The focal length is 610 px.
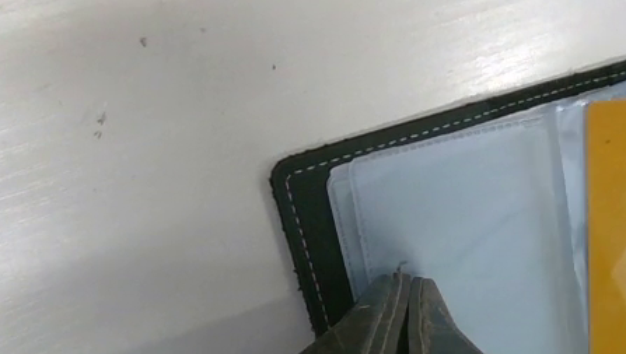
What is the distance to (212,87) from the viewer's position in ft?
0.435

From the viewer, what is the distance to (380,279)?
0.442 ft

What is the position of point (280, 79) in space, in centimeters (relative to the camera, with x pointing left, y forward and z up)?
(0.6, 13.6, 2.1)

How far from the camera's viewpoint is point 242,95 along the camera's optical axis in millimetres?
135

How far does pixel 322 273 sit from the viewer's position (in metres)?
0.146

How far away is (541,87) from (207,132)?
8.7 cm

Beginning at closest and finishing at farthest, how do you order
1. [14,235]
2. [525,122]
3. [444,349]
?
1. [444,349]
2. [14,235]
3. [525,122]

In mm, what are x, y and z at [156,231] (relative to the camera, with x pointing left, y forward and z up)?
(32, 135, -12)

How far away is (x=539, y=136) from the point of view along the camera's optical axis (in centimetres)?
15.8

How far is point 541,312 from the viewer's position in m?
0.167

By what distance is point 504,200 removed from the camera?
158 millimetres

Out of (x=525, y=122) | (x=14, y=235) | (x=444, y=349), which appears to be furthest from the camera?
(x=525, y=122)

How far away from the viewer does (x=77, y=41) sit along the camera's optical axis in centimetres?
12.4

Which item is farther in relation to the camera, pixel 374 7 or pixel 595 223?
pixel 595 223

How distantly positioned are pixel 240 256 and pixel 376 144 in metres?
0.041

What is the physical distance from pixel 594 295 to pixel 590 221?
2.3 centimetres

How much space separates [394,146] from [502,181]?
0.108 feet

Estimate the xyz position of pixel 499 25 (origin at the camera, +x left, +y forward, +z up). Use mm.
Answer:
(-47, 151, 38)

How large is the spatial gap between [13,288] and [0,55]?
4.4 cm

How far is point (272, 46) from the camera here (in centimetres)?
13.5

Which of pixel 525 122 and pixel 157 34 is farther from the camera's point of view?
pixel 525 122

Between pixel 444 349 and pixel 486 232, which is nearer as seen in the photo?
pixel 444 349
